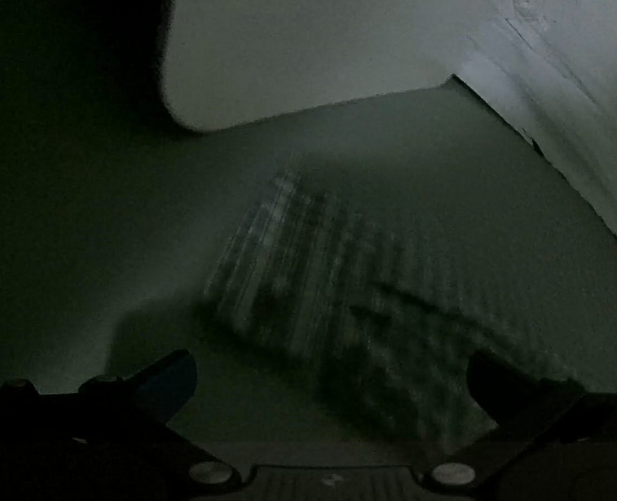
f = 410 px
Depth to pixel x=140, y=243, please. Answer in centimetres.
about 17.1 centimetres
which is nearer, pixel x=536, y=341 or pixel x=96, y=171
pixel x=96, y=171
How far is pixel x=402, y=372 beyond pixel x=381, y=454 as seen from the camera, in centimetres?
about 2.7 centimetres
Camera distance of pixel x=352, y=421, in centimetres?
about 16.0 centimetres
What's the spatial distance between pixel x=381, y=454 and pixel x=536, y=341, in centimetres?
about 13.7 centimetres
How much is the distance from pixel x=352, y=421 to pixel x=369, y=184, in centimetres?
about 14.2 centimetres
